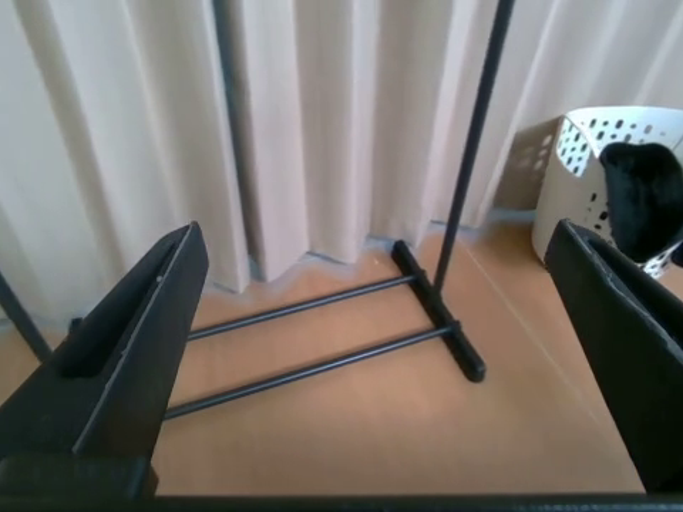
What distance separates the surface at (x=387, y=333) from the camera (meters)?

about 1.049 m

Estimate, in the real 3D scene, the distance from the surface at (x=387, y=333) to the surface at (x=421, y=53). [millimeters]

about 584 mm

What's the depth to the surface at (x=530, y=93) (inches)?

about 42.7 in

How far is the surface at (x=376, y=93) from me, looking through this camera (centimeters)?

about 94.7 cm

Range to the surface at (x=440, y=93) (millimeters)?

about 908 mm

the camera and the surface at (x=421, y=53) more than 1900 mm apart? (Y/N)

N

